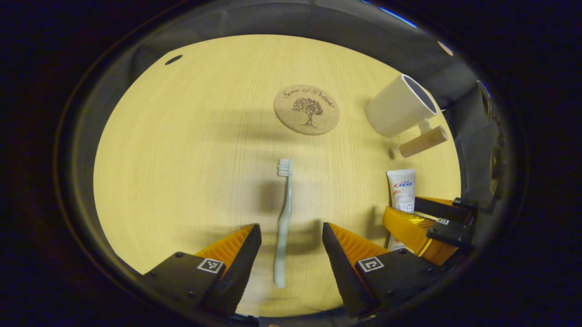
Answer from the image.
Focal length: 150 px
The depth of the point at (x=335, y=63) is 227 millimetres.
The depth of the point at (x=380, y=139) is 205 millimetres.
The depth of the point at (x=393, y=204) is 175 millimetres.
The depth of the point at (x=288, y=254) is 152 millimetres.
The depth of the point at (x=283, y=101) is 187 millimetres.
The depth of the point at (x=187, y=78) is 175 millimetres.
